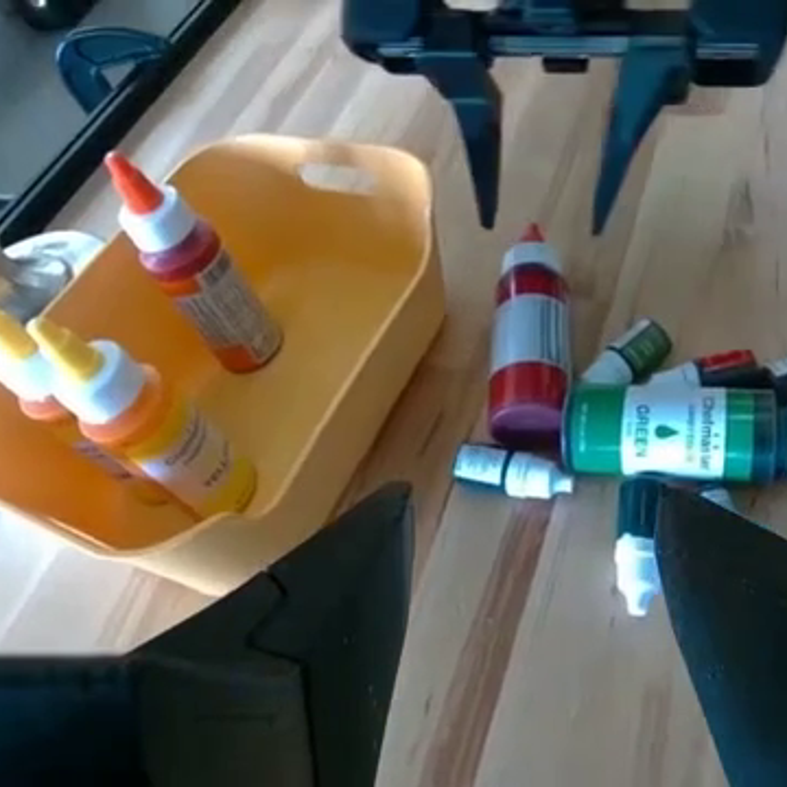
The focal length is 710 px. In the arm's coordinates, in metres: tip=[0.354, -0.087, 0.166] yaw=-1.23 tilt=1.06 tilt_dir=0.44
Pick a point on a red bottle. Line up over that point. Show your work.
Red bottle: at (525, 348)
Spot straight below the gripper: (605, 774)
Gap right in the picture ≈ -0.014 m
Gap up in the picture ≈ 0.154 m
Picture right, in the arm's axes = (cos(yaw), sin(yaw)) = (cos(-1.23), sin(-1.23)) = (0.334, -0.942)
Picture up, in the arm's axes = (-sin(yaw), cos(yaw)) = (0.942, 0.334)
Move = gap right × picture right + gap up × picture up = -0.014 × (0.334, -0.942) + 0.154 × (0.942, 0.334) = (0.140, 0.065) m
Target = tip + move = (0.354, -0.087) + (0.140, 0.065) = (0.494, -0.022) m
Distance to move = √(0.140² + 0.065²) = 0.154 m
Lined up already (within 0.02 m)? 0.154 ≥ 0.02, so no
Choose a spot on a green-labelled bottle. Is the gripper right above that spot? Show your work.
Green-labelled bottle: at (698, 429)
Spot straight below the gripper: (605, 774)
Gap right in the picture ≈ 0.048 m
Gap up in the picture ≈ 0.105 m
Picture right, in the arm's axes = (cos(yaw), sin(yaw)) = (cos(-1.23), sin(-1.23)) = (0.334, -0.942)
Picture up, in the arm's axes = (-sin(yaw), cos(yaw)) = (0.942, 0.334)
Move = gap right × picture right + gap up × picture up = 0.048 × (0.334, -0.942) + 0.105 × (0.942, 0.334) = (0.115, -0.010) m
Target = tip + move = (0.354, -0.087) + (0.115, -0.010) = (0.469, -0.097) m
Distance to move = √(0.115² + (-0.010)²) = 0.115 m
Lined up (within 0.02 m)? 0.115 ≥ 0.02, so no
